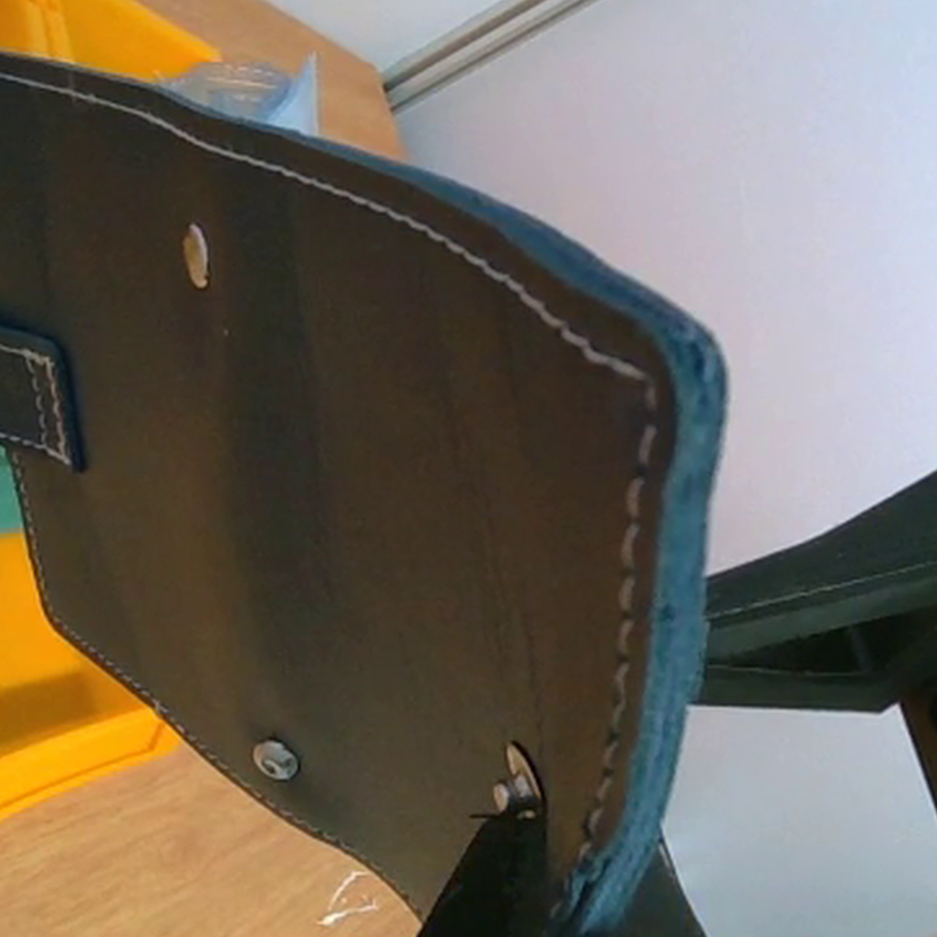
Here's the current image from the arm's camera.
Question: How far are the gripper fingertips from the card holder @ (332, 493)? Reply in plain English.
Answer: Measured from the fingertips, the card holder @ (332, 493) is 4.8 cm away.

